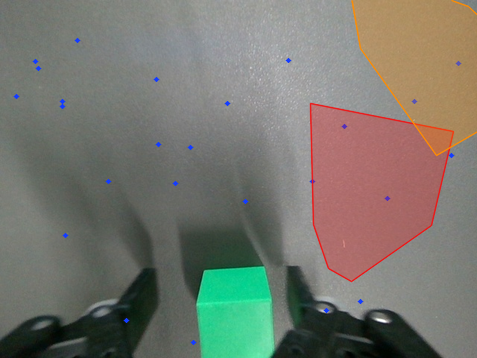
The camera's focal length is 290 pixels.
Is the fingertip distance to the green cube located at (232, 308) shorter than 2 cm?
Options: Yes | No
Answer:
No
